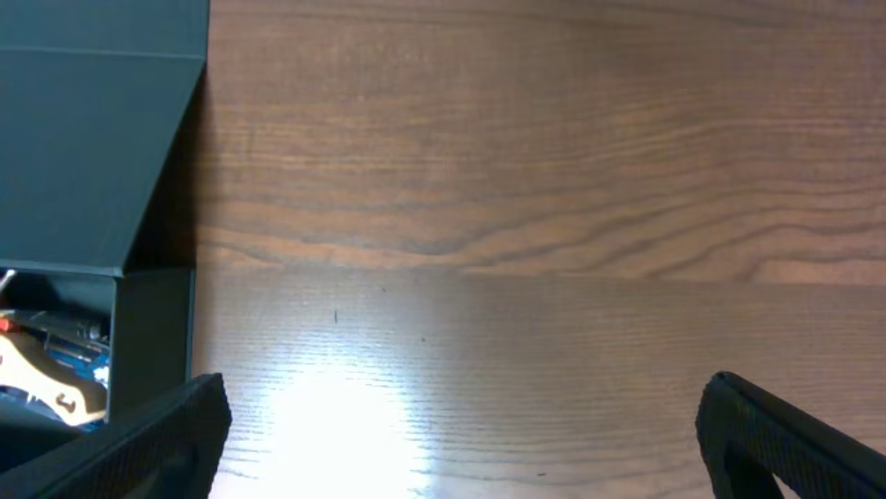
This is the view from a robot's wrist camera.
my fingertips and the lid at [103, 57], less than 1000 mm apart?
Yes
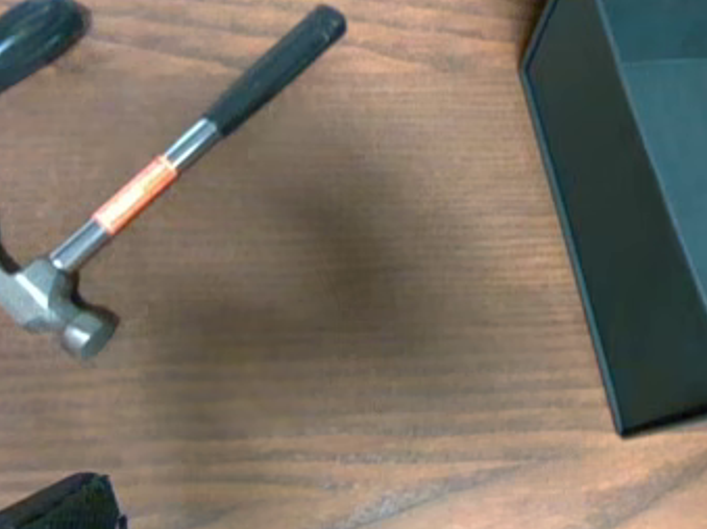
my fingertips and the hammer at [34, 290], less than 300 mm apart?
Yes
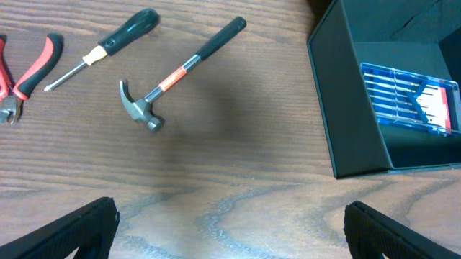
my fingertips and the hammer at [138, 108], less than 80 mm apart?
No
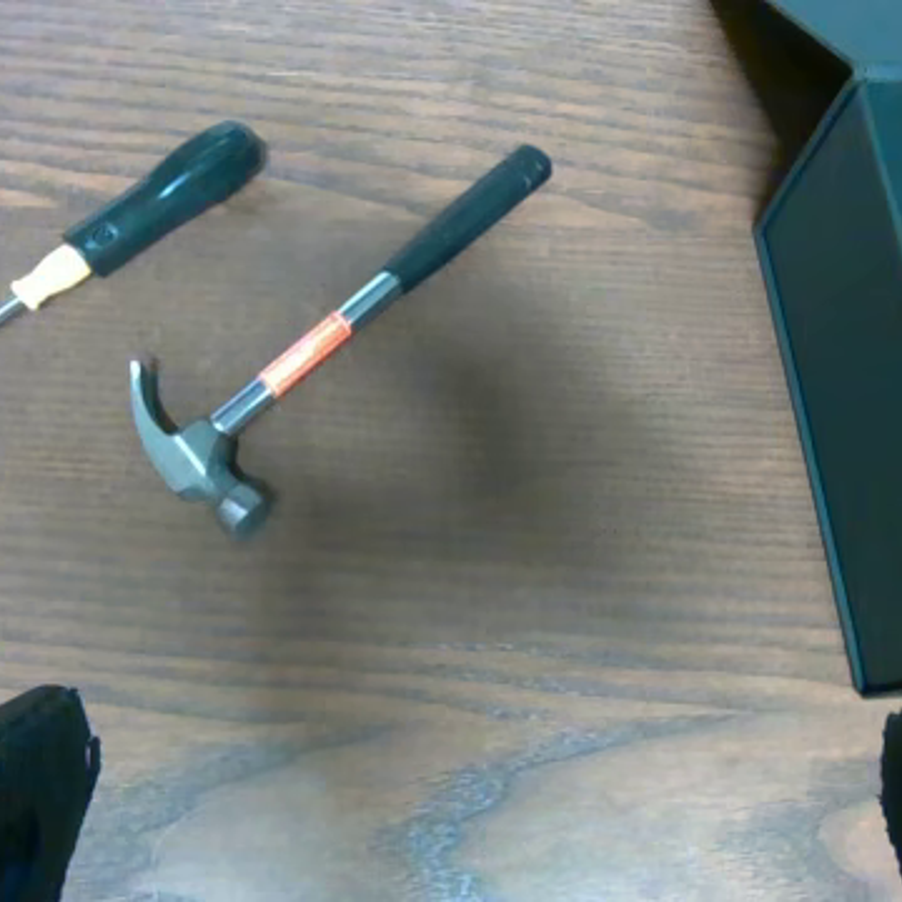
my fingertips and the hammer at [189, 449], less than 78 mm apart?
No
